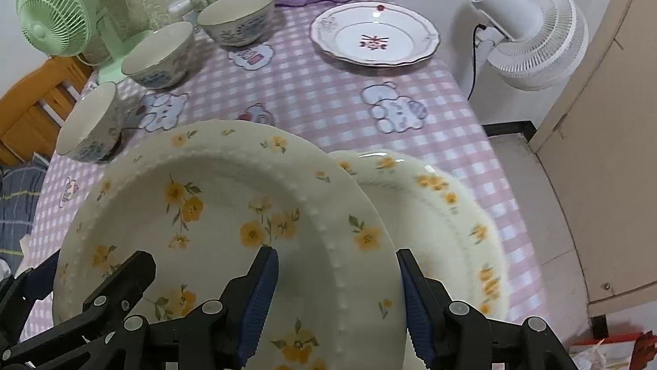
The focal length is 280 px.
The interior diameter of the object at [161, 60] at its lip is 114 mm.
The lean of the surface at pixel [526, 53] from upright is 27 deg.
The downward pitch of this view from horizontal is 62 deg.
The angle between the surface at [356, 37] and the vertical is 86 deg.
